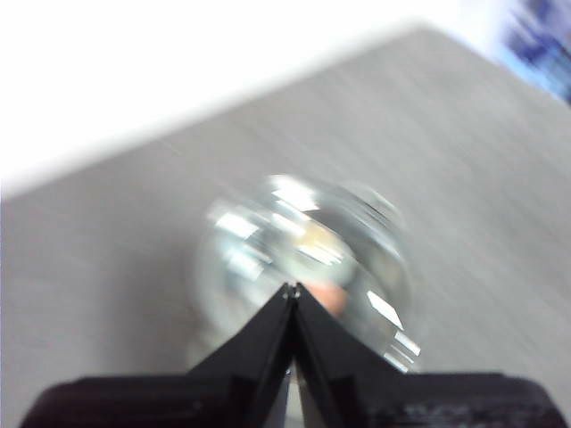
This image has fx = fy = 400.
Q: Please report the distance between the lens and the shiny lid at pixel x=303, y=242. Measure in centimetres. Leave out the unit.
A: 41.4
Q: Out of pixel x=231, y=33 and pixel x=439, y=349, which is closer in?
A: pixel x=439, y=349
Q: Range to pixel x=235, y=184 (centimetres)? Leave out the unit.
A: 69.1
